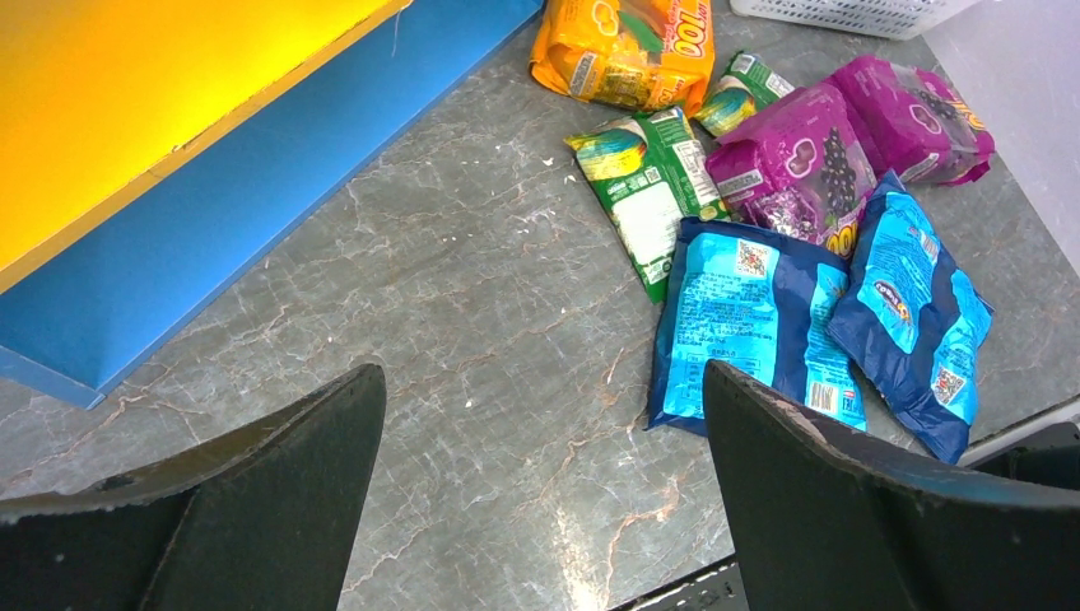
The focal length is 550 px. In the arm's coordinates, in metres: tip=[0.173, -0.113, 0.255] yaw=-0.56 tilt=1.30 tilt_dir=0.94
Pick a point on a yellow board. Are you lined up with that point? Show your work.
Yellow board: at (133, 77)
Going straight down, the gripper lands at: (450, 476)
Error right in the picture ≈ -0.178 m
Error up in the picture ≈ 0.165 m
Picture right, in the arm's axes = (cos(yaw), sin(yaw)) = (cos(-0.56), sin(-0.56)) = (0.847, -0.531)
Picture up, in the arm's axes = (-sin(yaw), cos(yaw)) = (0.531, 0.847)
Move = error right × picture right + error up × picture up = -0.178 × (0.847, -0.531) + 0.165 × (0.531, 0.847) = (-0.063, 0.234) m
Goal = tip + move = (0.173, -0.113) + (-0.063, 0.234) = (0.110, 0.121) m
Length of the move = √((-0.063)² + 0.234²) = 0.242 m
Lined up (within 0.02 m)? 0.242 ≥ 0.02, so no
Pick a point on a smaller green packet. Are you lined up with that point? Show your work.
Smaller green packet: at (639, 155)
Going straight down, the gripper lands at: (450, 476)
Error right in the picture ≈ 0.141 m
Error up in the picture ≈ 0.266 m
Picture right, in the arm's axes = (cos(yaw), sin(yaw)) = (cos(-0.56), sin(-0.56)) = (0.847, -0.531)
Picture up, in the arm's axes = (-sin(yaw), cos(yaw)) = (0.531, 0.847)
Move = error right × picture right + error up × picture up = 0.141 × (0.847, -0.531) + 0.266 × (0.531, 0.847) = (0.261, 0.150) m
Goal = tip + move = (0.173, -0.113) + (0.261, 0.150) = (0.434, 0.037) m
Length of the move = √(0.261² + 0.150²) = 0.301 m
Lined up (within 0.02 m)? 0.301 ≥ 0.02, so no
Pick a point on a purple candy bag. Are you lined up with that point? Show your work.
Purple candy bag: at (788, 166)
Going straight down, the gripper lands at: (450, 476)
Error right in the picture ≈ 0.255 m
Error up in the picture ≈ 0.245 m
Picture right, in the arm's axes = (cos(yaw), sin(yaw)) = (cos(-0.56), sin(-0.56)) = (0.847, -0.531)
Picture up, in the arm's axes = (-sin(yaw), cos(yaw)) = (0.531, 0.847)
Move = error right × picture right + error up × picture up = 0.255 × (0.847, -0.531) + 0.245 × (0.531, 0.847) = (0.346, 0.072) m
Goal = tip + move = (0.173, -0.113) + (0.346, 0.072) = (0.519, -0.041) m
Length of the move = √(0.346² + 0.072²) = 0.353 m
Lined up (within 0.02 m)? 0.353 ≥ 0.02, so no
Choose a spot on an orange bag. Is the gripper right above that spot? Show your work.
Orange bag: at (624, 54)
Going straight down, the gripper lands at: (450, 476)
Error right in the picture ≈ 0.122 m
Error up in the picture ≈ 0.353 m
Picture right, in the arm's axes = (cos(yaw), sin(yaw)) = (cos(-0.56), sin(-0.56)) = (0.847, -0.531)
Picture up, in the arm's axes = (-sin(yaw), cos(yaw)) = (0.531, 0.847)
Move = error right × picture right + error up × picture up = 0.122 × (0.847, -0.531) + 0.353 × (0.531, 0.847) = (0.291, 0.234) m
Goal = tip + move = (0.173, -0.113) + (0.291, 0.234) = (0.464, 0.121) m
Length of the move = √(0.291² + 0.234²) = 0.373 m
Lined up (within 0.02 m)? 0.373 ≥ 0.02, so no
